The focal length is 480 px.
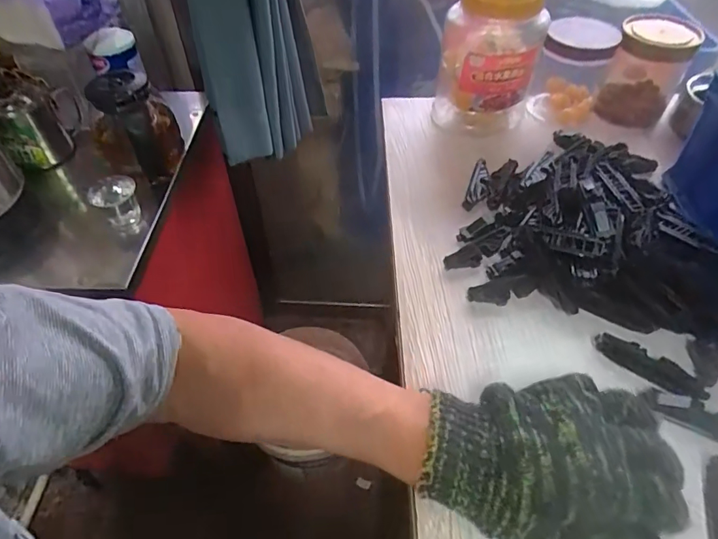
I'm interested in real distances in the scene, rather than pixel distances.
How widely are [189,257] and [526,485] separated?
1.075 meters

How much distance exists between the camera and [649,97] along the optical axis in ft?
2.061

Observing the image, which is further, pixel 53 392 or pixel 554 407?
pixel 554 407

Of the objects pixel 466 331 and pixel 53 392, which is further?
pixel 466 331

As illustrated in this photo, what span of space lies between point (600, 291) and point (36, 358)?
419mm

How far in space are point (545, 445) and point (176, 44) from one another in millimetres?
799

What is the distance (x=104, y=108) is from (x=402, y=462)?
0.514m

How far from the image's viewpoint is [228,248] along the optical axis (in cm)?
121.7

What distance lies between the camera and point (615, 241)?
43.8 cm

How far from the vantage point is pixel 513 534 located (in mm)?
289

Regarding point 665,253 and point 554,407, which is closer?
point 554,407

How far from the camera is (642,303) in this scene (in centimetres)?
41.9

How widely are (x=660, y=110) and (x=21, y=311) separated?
709 millimetres

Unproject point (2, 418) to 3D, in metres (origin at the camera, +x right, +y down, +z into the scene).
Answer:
(-0.177, 0.074, 0.237)

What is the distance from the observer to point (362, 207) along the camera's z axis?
1.472 metres

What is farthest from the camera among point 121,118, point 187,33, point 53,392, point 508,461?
point 187,33

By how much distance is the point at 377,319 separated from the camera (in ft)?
4.331

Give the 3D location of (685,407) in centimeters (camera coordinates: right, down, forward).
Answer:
(23.7, 10.1, 35.9)

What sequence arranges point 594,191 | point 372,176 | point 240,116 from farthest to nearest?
point 372,176, point 240,116, point 594,191

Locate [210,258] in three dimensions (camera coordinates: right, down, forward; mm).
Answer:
(-375, -29, 1209)

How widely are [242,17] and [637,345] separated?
50.7 centimetres

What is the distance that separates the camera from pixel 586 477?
27.8 cm

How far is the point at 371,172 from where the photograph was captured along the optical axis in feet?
4.540
